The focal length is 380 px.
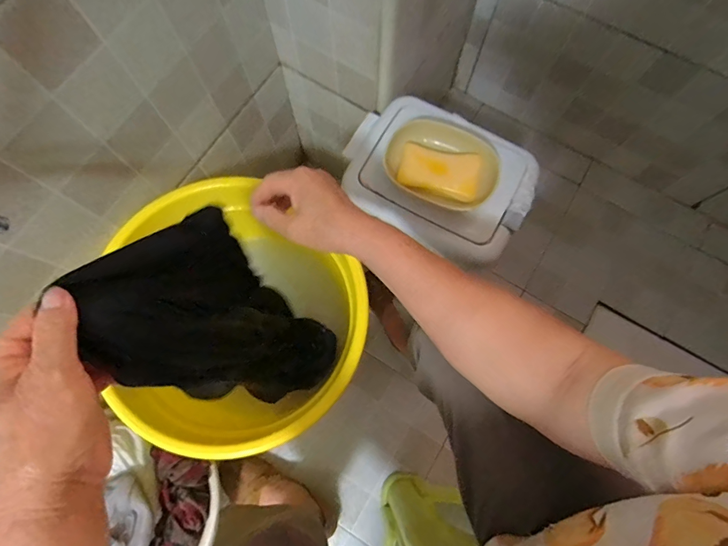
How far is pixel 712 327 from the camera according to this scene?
0.86 meters

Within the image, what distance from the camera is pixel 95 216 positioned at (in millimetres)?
485

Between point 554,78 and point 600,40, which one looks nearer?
point 600,40

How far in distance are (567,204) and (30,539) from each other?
103.0 centimetres

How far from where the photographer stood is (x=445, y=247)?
0.53 m

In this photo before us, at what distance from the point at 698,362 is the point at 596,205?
392 millimetres

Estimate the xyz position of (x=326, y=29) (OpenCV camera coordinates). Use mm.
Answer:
(-50, -330, 522)

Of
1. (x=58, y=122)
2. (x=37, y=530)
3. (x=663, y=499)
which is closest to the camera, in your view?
(x=37, y=530)

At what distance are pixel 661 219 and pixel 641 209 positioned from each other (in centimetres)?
4.8

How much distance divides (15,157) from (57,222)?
0.10 m

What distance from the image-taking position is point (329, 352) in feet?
2.13

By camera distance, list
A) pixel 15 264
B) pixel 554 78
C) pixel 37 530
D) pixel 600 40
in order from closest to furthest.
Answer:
pixel 37 530 → pixel 15 264 → pixel 600 40 → pixel 554 78

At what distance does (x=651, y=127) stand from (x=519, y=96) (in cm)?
27.9

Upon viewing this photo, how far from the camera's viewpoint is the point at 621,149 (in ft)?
2.86

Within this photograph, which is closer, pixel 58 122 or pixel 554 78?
pixel 58 122

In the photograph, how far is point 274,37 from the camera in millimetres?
600

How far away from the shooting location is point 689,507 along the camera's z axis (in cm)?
21.2

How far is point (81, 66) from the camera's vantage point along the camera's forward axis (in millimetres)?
378

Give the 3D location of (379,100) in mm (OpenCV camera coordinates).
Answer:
(23, -265, 592)

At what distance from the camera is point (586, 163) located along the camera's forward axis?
3.113 feet

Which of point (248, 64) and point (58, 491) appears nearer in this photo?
point (58, 491)

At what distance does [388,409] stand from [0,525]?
0.64m

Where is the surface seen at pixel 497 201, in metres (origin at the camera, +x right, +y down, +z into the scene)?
(0.180, -0.097, 0.520)
